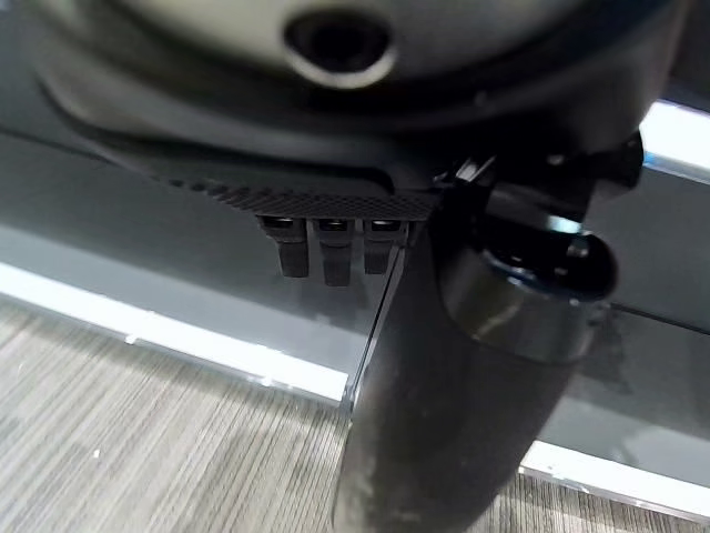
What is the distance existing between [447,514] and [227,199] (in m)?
0.098

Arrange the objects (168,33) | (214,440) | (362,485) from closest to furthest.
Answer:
(168,33) → (362,485) → (214,440)

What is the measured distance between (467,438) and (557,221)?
0.051 m

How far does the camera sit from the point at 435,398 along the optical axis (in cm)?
7.7

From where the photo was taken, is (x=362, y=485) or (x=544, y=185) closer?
(x=544, y=185)

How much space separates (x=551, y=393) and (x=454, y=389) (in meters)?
0.020

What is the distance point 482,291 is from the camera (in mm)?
62

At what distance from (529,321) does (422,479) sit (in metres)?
0.051

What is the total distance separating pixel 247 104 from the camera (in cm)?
5.6

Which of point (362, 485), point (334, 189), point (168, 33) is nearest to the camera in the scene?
point (168, 33)

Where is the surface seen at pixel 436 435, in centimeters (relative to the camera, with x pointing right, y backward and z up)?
(1.6, -8.0, -3.7)

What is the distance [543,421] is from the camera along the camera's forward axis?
7.7 centimetres

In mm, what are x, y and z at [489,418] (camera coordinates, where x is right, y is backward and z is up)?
(27, -74, -30)

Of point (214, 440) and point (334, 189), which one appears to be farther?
point (214, 440)

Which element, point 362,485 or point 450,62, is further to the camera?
point 362,485

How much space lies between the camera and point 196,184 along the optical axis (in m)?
0.071

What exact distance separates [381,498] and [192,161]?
0.099 meters

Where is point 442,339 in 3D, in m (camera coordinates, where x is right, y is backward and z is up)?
(0.016, -0.072, -0.013)

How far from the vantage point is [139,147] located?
0.063 metres

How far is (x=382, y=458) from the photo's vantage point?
0.301ft

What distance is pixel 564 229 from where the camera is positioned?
0.064 metres

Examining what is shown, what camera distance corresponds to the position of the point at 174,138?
0.061m
